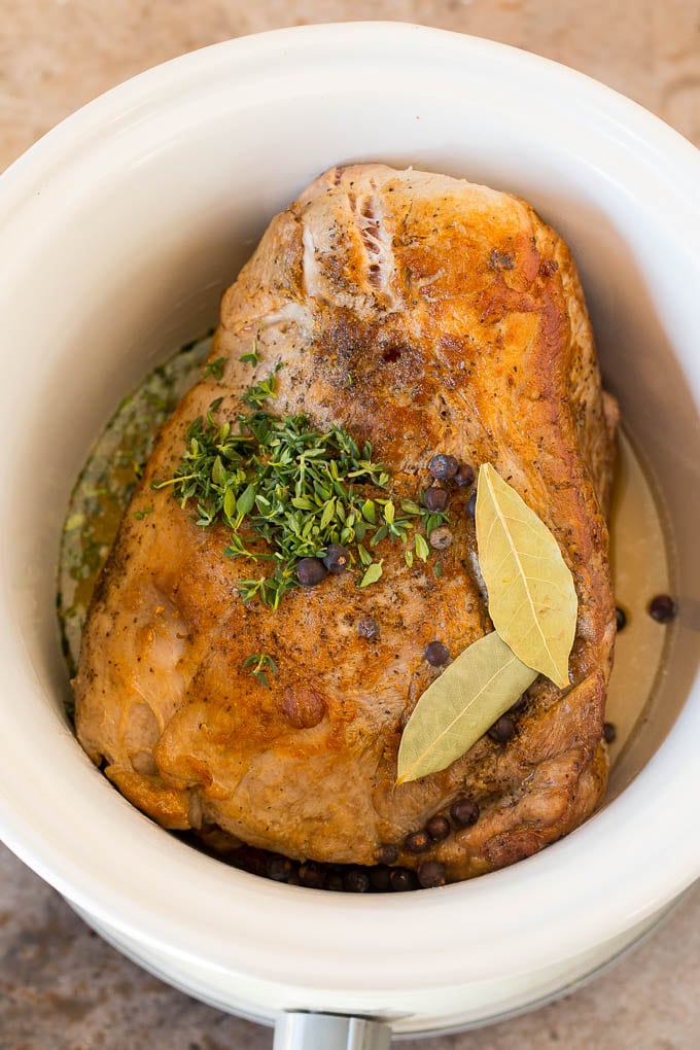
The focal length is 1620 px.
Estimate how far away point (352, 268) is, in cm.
47.1
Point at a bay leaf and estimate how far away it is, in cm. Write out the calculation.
Location: (525, 579)
Edge pixels: (485, 463), (560, 686)
Size in the image = √((560 - 485)² + (686 - 463)²) = 235 px
Real size ≈ 6.6 cm
Distance = focal length · real size / size in the image = 1620 · 6.6 / 235 = 45.5 cm
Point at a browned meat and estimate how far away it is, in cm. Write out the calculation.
Location: (411, 385)
Edge pixels: (284, 852), (468, 186)
Size in the image = √((468 - 284)² + (852 - 186)²) = 691 px
Real size ≈ 19.9 cm
Distance = focal length · real size / size in the image = 1620 · 19.9 / 691 = 46.7 cm
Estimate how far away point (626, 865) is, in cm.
41.1
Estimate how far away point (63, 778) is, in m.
0.43
